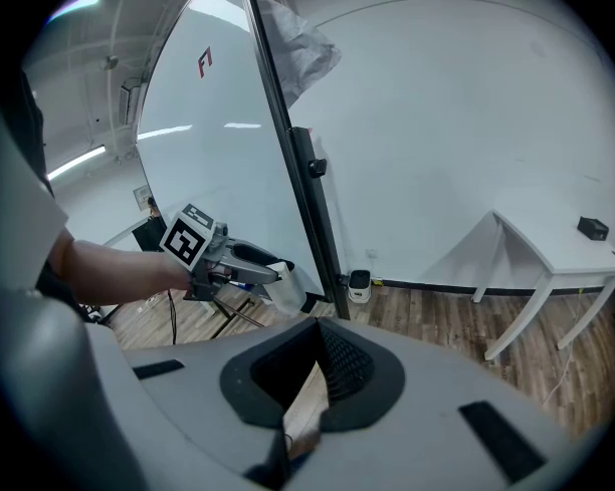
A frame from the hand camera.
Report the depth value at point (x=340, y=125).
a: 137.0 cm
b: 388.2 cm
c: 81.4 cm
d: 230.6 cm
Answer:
c
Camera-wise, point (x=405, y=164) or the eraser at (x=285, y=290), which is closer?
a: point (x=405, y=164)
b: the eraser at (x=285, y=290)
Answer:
b
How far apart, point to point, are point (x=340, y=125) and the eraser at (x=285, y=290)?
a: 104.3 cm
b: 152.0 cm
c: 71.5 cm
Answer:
a
